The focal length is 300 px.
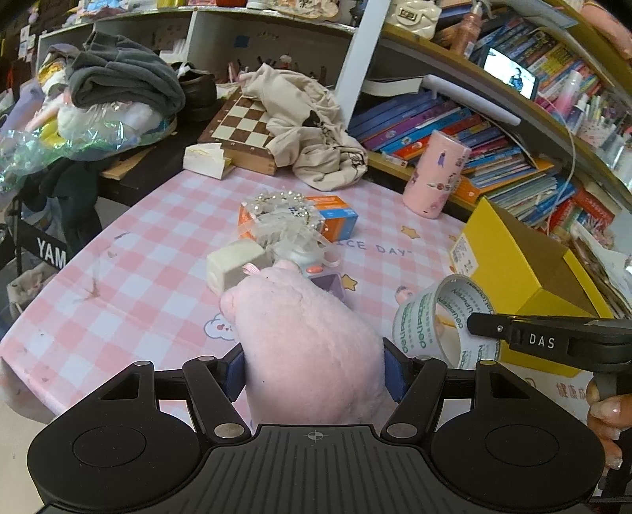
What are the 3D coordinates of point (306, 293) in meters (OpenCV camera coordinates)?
(-0.005, 0.009, 0.142)

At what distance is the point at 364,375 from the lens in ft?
0.392

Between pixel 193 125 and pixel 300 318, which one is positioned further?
pixel 193 125

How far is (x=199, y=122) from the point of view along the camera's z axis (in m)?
0.484

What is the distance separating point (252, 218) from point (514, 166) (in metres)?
0.660

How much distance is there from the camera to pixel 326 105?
517mm

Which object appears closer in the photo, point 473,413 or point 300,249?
point 473,413

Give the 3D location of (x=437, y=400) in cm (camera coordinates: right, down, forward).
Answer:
(3.4, 3.6, 7.3)

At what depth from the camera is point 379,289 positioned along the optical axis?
14.10 inches

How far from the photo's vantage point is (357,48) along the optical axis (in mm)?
438

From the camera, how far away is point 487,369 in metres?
0.083

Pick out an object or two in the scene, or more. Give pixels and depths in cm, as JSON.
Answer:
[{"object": "tabletop", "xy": [138, 285], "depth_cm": 25.9}, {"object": "pink plush", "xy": [304, 336], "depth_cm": 12.4}]

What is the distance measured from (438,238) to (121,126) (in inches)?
21.69

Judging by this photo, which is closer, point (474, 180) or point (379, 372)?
point (379, 372)

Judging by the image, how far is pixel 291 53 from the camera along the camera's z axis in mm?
693

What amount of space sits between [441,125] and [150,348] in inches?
27.28

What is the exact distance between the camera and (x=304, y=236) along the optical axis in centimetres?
31.6

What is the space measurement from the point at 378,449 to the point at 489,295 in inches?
13.68
